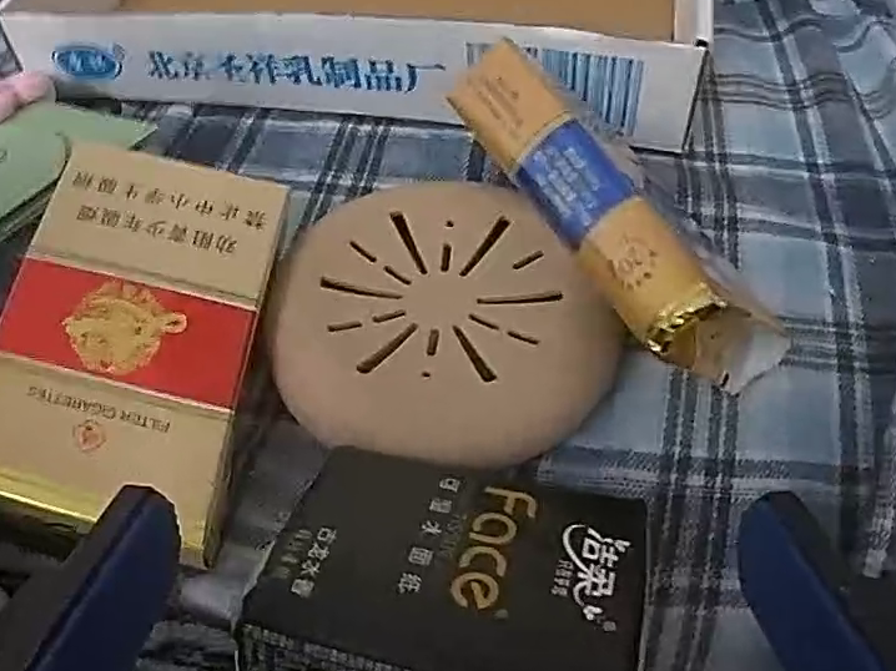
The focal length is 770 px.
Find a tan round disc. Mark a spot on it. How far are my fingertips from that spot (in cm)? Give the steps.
Where the fingertips would meet: at (457, 497), depth ≈ 12.9 cm
Tan round disc: at (437, 327), depth ≈ 17.0 cm
Forward = object depth - fingertip depth = 17.0 - 12.9 = 4.1 cm
Right of the fingertips ≈ -0.4 cm
Down from the fingertips ≈ -2.7 cm
Straight-line distance = √(forward² + right² + down²) = √(4.1² + (-0.4)² + (-2.7)²) = 4.9 cm
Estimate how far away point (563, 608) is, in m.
0.115
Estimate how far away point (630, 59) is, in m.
0.198
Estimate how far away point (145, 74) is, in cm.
24.0
